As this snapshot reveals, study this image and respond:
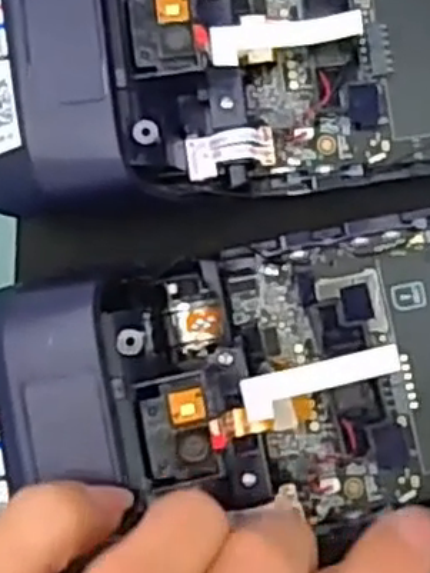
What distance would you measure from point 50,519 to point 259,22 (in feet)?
0.428

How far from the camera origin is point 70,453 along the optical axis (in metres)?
0.205

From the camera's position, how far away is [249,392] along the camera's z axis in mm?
225

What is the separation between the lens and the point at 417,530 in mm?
199

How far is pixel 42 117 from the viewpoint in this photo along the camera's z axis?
206 millimetres

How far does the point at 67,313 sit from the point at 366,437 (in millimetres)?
86

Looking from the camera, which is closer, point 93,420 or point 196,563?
point 196,563

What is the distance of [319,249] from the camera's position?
243mm

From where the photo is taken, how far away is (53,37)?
205 millimetres

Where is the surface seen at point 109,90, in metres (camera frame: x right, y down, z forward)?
(-0.025, -0.046, 0.206)

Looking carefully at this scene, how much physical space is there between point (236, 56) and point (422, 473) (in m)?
0.122

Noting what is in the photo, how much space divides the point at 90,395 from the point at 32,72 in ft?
0.245

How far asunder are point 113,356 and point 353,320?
6.5cm

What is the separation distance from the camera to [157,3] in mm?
212

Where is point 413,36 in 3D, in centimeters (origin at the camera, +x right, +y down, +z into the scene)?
(5.6, -7.1, 24.3)

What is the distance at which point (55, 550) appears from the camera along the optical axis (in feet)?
0.572

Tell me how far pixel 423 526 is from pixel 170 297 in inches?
3.15

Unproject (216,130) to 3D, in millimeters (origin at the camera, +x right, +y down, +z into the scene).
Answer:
(0, -41, 230)

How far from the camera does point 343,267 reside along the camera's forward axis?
0.243m
